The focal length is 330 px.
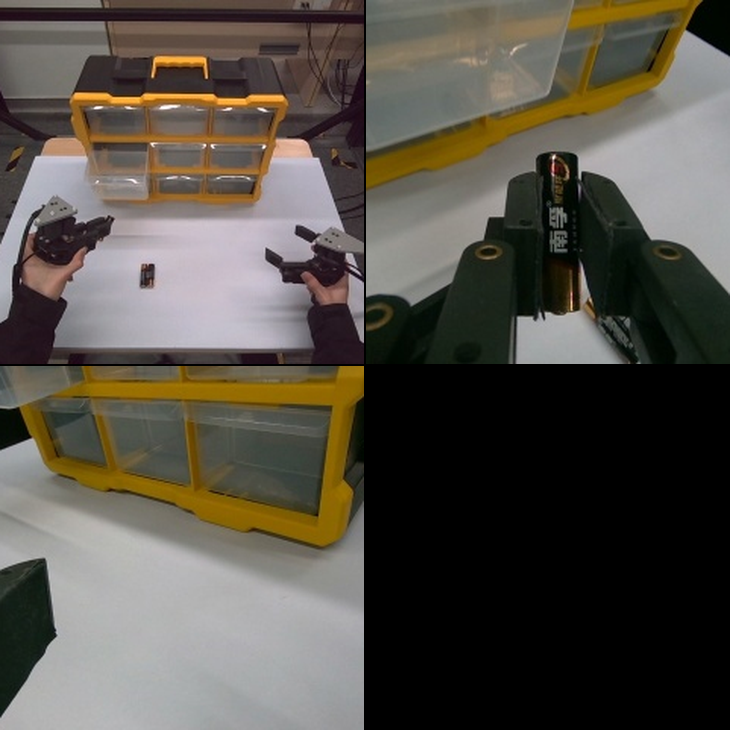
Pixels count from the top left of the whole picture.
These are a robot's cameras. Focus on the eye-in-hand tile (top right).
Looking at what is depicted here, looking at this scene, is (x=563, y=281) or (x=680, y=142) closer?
(x=563, y=281)

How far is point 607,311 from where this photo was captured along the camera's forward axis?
8.0 cm

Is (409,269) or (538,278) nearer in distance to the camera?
(538,278)

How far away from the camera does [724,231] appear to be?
316 millimetres

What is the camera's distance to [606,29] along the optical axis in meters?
0.31

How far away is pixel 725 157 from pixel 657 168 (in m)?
0.09

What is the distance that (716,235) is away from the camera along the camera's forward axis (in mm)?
311

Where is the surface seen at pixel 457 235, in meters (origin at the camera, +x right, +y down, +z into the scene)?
(-0.073, 0.043, 0.262)

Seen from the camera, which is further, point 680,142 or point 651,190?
point 680,142

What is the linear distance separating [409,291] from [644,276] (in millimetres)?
206

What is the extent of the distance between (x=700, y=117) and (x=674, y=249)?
1.313 feet

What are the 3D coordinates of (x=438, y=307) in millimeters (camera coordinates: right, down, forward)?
(-22, 26, 66)

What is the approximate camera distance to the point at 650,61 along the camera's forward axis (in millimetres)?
415

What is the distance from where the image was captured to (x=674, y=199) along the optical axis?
330mm

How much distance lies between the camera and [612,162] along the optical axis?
34.7 cm

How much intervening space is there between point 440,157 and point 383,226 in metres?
0.08

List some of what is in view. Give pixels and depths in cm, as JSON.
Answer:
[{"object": "battery", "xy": [561, 234], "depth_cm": 9.4}]

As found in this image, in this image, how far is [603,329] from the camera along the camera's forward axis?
23.0 cm
